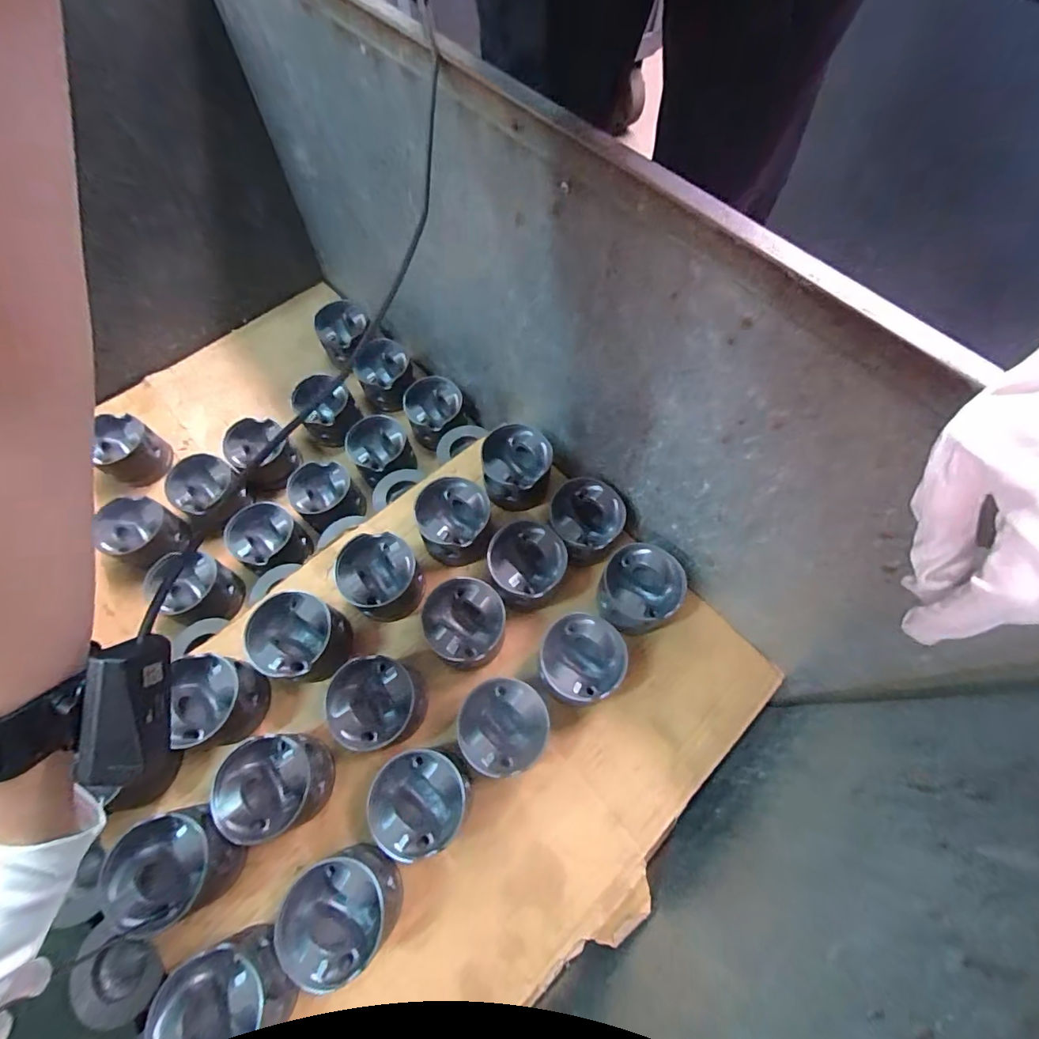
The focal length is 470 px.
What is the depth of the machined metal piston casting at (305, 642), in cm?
53.0
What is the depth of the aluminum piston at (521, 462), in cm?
62.7
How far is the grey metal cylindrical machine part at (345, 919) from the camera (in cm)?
42.6
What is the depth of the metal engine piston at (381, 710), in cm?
50.3
